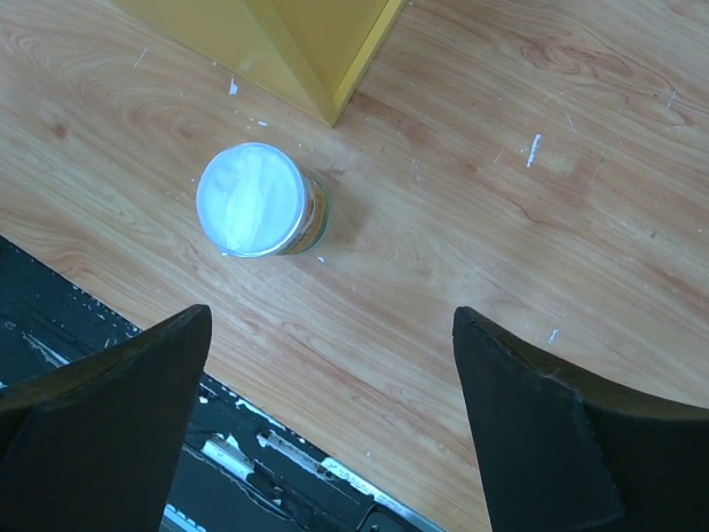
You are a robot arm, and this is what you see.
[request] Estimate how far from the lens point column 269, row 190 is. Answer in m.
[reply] 0.285 meters
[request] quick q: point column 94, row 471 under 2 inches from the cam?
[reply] Nope
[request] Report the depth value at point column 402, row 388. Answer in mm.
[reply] 361 millimeters
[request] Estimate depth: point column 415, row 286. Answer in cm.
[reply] 35.8 centimeters
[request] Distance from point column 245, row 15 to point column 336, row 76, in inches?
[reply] 5.5 inches
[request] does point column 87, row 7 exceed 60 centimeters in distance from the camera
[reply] Nope
